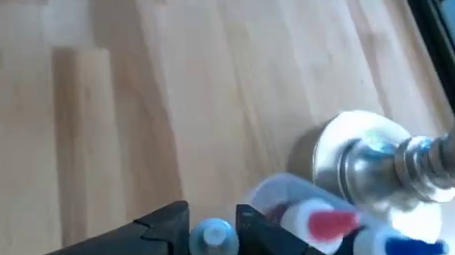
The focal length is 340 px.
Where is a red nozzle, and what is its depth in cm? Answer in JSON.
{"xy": [332, 224], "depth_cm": 14.9}
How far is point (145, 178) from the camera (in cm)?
24.3
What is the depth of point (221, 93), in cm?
28.3
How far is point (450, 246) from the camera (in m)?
0.299
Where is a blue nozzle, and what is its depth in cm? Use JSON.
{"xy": [408, 251], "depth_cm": 15.2}
